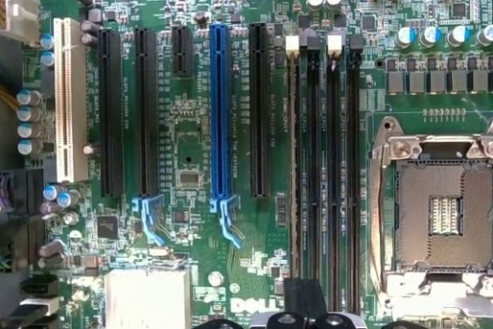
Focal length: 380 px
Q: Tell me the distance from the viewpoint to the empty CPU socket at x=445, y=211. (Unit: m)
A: about 0.196 metres
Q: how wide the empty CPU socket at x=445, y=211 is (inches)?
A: about 1.9 inches
